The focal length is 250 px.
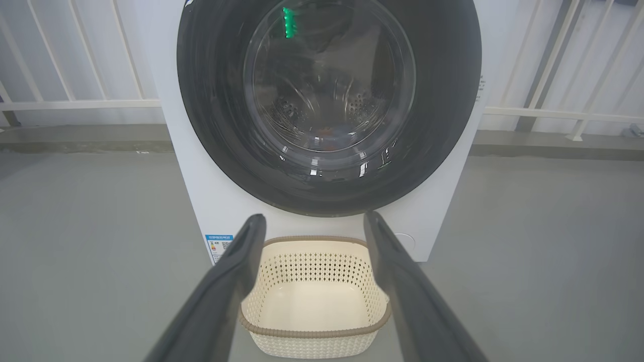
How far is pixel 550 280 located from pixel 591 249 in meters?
0.26

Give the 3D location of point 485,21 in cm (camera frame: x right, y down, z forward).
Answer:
(26.1, -25.0, 38.4)

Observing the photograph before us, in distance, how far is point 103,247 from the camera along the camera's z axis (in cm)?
68.6

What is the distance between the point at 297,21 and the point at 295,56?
5.4 centimetres

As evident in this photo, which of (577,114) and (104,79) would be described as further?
(577,114)

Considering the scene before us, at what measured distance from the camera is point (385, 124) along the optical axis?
48.3 centimetres

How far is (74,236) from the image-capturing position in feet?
2.34

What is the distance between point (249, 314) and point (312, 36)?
51.4 cm

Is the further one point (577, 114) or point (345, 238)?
point (577, 114)

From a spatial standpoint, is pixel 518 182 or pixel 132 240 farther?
pixel 518 182

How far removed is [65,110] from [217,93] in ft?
4.53

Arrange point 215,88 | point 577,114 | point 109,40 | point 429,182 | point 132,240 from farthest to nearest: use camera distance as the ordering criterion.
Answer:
1. point 577,114
2. point 109,40
3. point 132,240
4. point 429,182
5. point 215,88

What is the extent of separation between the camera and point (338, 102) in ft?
1.55

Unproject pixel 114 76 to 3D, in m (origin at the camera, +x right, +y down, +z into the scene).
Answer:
(-0.916, -0.439, 1.043)

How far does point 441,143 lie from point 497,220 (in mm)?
614

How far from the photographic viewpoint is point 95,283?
1.938 feet

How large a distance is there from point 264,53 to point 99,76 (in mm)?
1103

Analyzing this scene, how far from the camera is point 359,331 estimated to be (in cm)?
38.8

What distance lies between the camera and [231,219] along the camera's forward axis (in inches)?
21.95

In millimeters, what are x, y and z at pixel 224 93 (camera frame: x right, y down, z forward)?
(-167, -140, 414)

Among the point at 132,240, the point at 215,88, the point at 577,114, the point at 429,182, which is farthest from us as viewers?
the point at 577,114

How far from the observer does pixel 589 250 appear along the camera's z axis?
0.72 m

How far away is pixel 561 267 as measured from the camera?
670mm
